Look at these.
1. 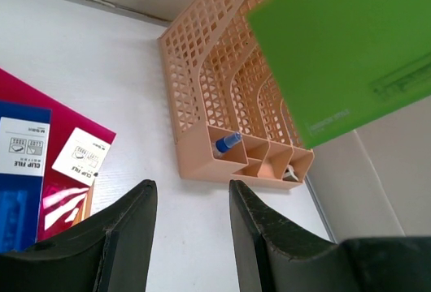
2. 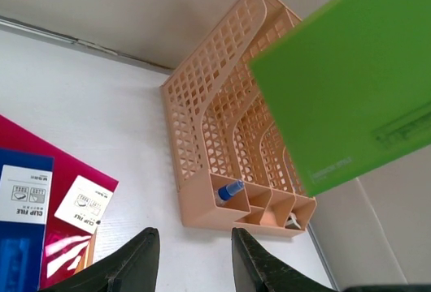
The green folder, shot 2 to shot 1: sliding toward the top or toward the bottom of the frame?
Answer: toward the top
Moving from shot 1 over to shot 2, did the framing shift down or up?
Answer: up
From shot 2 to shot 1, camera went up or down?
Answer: down
